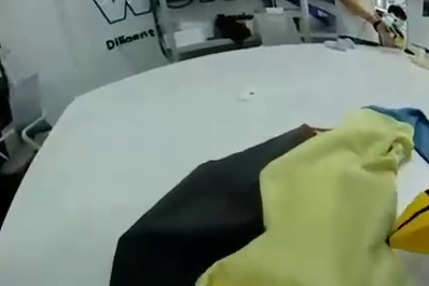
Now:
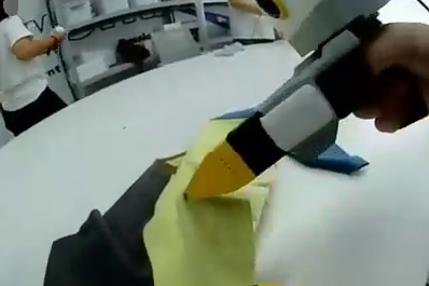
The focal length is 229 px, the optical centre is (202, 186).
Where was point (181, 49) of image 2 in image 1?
[283, 35]
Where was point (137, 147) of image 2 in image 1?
[264, 118]
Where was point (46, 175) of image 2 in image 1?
[137, 127]
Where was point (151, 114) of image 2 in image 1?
[272, 88]
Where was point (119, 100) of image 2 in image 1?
[225, 69]
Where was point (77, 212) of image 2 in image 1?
[182, 179]
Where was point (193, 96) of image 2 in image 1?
[317, 80]
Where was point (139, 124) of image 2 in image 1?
[260, 95]
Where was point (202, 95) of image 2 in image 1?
[326, 81]
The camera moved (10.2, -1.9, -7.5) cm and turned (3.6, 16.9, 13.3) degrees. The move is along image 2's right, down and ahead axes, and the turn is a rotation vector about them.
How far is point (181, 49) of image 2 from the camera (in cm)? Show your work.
Same point in image 1: (283, 35)
Lens distortion: too large to triangulate
Depth ≈ 199.7 cm
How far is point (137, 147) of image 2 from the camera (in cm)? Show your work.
Same point in image 1: (264, 118)
Lens distortion: too large to triangulate
Depth ≈ 45.6 cm
